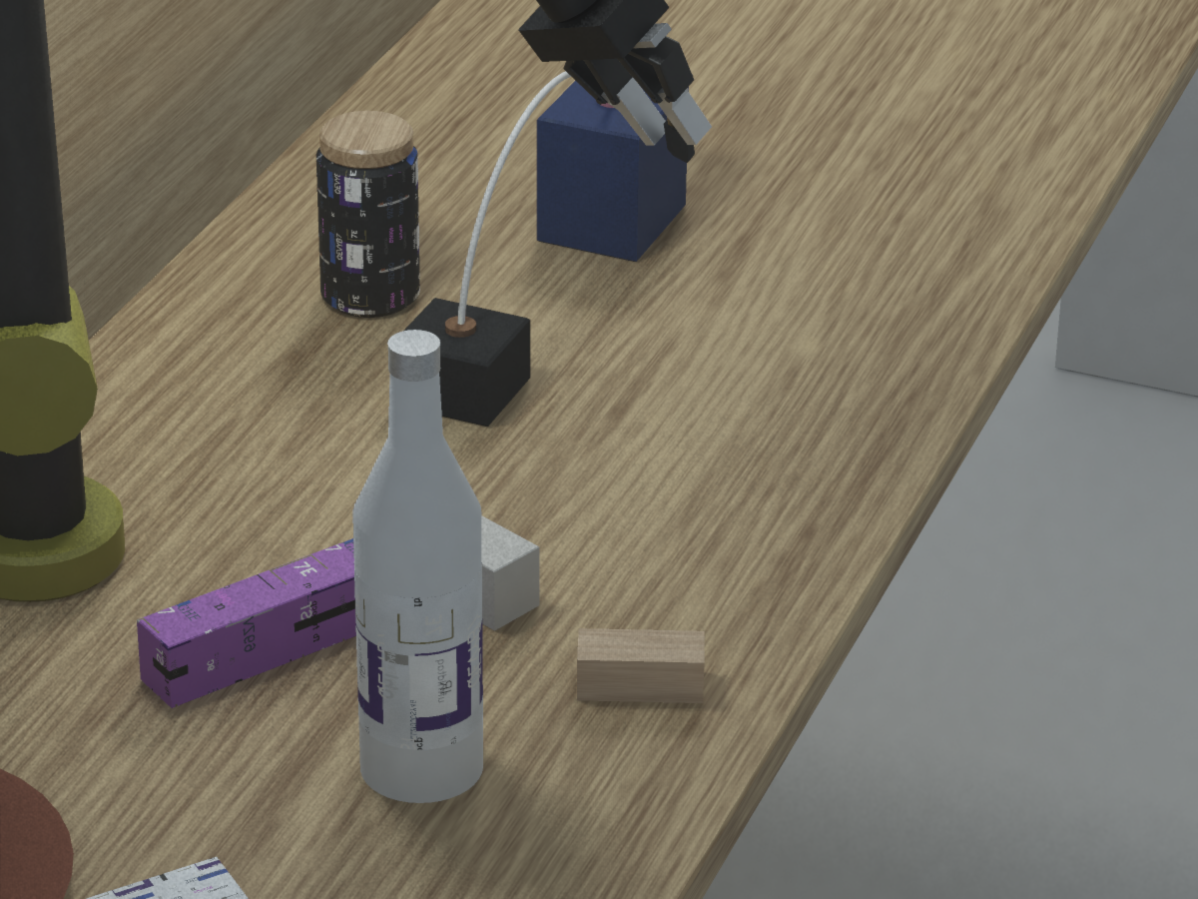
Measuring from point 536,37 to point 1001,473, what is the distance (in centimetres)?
181.3

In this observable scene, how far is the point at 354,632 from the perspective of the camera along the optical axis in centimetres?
240.5

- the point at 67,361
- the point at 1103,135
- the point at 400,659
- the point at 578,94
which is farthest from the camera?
the point at 1103,135

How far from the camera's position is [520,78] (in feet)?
10.206

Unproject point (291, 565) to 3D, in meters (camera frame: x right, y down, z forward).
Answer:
(-0.199, 0.075, 2.392)

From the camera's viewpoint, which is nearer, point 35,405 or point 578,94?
point 35,405

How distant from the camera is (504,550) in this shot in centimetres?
241.0

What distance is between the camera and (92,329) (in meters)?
2.949

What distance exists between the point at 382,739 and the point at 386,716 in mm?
19

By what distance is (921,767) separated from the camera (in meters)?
3.644

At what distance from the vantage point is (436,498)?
2158mm

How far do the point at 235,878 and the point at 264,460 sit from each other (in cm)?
46.8

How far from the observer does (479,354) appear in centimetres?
261.5

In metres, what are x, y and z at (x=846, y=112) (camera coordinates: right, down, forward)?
(0.204, -0.278, 3.063)

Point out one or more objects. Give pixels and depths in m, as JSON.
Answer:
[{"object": "jar", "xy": [368, 214], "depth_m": 2.711}, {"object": "block", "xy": [640, 665], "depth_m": 2.334}]

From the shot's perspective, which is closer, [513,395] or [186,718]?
[186,718]

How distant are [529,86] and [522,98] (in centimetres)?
2.3

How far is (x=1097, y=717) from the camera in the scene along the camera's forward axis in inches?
146.38
